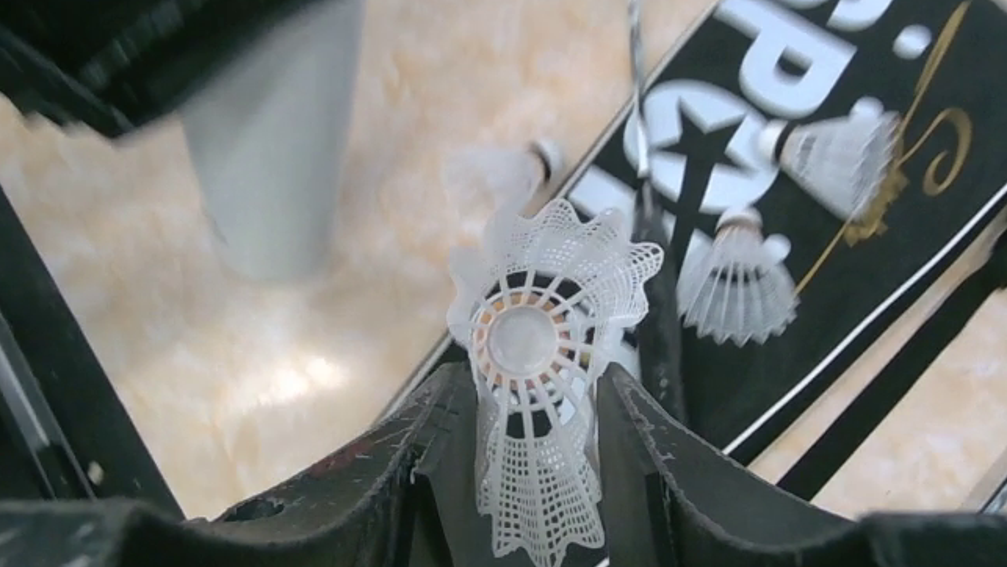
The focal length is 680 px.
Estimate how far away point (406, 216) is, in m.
0.44
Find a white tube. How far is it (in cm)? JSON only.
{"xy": [265, 121], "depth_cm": 25.4}
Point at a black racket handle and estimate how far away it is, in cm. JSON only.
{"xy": [658, 332], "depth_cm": 37.5}
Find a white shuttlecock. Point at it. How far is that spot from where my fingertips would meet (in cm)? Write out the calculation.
Where the fingertips would meet: pixel (532, 375), depth ~ 14.9 cm
White shuttlecock: pixel (736, 284), depth ~ 38.4 cm
Forward = object depth - fingertip depth = 38.4 - 14.9 = 23.5 cm
Right of the fingertips ~ 11.0 cm
Down from the fingertips ~ -1.9 cm
Distance = sqrt(forward**2 + right**2 + down**2) = sqrt(23.5**2 + 11.0**2 + (-1.9)**2) = 26.0 cm
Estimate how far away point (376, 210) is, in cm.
44.4
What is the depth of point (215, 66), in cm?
19.9
